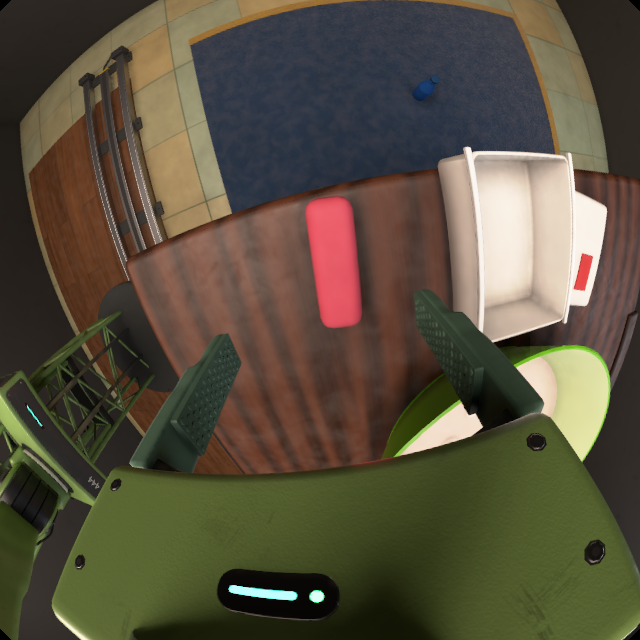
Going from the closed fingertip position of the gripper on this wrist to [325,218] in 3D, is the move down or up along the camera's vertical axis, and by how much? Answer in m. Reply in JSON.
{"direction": "up", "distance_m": 0.106}

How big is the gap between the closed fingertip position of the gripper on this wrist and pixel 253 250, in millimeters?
191

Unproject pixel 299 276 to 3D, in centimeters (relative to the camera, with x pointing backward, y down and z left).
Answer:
(-31.2, -5.1, 2.4)

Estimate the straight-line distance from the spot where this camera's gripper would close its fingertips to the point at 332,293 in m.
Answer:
0.147

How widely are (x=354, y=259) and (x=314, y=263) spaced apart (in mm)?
43

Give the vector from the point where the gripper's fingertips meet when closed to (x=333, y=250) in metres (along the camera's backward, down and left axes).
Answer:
(-0.122, -0.077, -0.013)

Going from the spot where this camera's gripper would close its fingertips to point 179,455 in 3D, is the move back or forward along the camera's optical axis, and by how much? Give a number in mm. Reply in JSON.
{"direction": "back", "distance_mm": 62}

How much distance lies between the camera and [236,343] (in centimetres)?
35.4

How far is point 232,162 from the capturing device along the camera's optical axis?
826 millimetres

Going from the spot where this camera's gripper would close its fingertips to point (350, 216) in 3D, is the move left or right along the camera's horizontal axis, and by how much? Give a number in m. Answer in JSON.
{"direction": "right", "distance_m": 0.030}

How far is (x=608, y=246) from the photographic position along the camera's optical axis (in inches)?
10.37

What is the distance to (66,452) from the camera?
33.0 centimetres

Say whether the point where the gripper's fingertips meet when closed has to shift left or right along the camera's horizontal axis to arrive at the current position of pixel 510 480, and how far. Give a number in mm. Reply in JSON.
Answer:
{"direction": "right", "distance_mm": 30}

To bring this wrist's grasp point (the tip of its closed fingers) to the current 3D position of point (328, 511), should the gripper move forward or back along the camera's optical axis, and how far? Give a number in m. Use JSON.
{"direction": "back", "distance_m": 0.110}

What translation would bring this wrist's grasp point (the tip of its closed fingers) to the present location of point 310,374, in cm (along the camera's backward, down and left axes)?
(-22.8, 7.1, 1.4)

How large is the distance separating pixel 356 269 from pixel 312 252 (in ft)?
0.165

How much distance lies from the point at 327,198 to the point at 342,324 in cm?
14.0

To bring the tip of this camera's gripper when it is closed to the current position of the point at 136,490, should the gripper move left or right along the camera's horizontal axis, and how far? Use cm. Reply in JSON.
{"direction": "left", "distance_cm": 4.4}

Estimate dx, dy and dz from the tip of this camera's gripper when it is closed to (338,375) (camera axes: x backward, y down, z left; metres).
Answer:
(-0.228, 0.073, -0.025)

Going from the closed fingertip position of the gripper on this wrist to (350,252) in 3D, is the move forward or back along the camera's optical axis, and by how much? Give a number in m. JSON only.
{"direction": "forward", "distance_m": 0.124}
